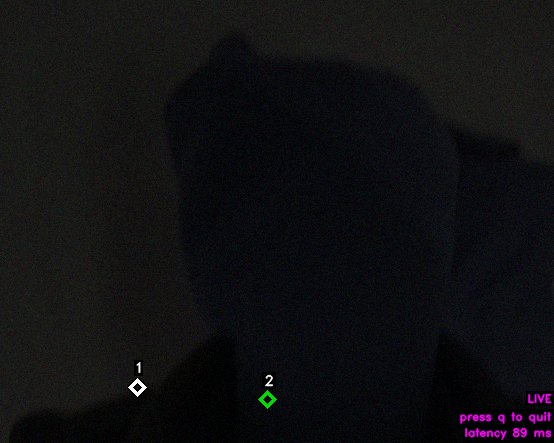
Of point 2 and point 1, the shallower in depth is point 2.
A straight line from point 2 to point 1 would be 11.5 centimetres long.
